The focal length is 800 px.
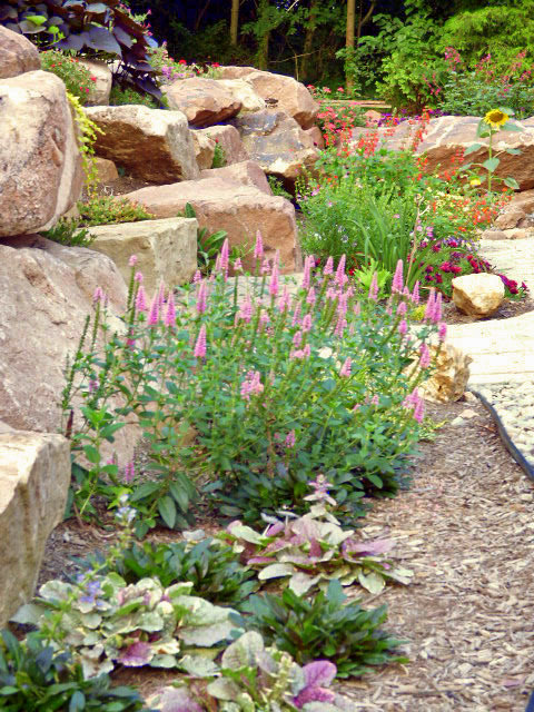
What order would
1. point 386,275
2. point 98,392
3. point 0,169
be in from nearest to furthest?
point 98,392, point 0,169, point 386,275

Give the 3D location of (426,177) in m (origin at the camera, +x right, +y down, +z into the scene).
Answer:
(1.76, -1.97, 8.84)

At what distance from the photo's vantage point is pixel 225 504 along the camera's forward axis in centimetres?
353

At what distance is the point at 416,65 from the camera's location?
1540cm

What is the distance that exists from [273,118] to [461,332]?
245 inches

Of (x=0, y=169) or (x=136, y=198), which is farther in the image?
(x=136, y=198)

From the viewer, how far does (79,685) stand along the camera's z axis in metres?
2.15

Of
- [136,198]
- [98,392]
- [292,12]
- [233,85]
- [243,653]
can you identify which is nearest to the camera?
[243,653]

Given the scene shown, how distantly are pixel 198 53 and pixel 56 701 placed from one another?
61.4ft

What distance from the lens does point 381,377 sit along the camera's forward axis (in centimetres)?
388

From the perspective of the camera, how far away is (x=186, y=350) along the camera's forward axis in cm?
321

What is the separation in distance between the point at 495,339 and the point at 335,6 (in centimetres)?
1531

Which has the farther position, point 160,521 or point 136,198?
point 136,198

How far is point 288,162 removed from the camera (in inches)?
435

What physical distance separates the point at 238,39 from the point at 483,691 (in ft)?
64.8

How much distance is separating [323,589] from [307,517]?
293mm

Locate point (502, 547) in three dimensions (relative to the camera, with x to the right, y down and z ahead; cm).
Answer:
(95, 77, 323)

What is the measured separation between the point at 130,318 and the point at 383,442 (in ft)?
4.20

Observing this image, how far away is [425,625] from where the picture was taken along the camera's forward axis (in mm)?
2707

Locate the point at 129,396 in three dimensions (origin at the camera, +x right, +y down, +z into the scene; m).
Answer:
(-0.53, 0.16, 3.11)

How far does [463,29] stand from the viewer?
1500 centimetres

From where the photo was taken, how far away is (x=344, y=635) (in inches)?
97.7

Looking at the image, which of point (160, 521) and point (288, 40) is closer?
point (160, 521)
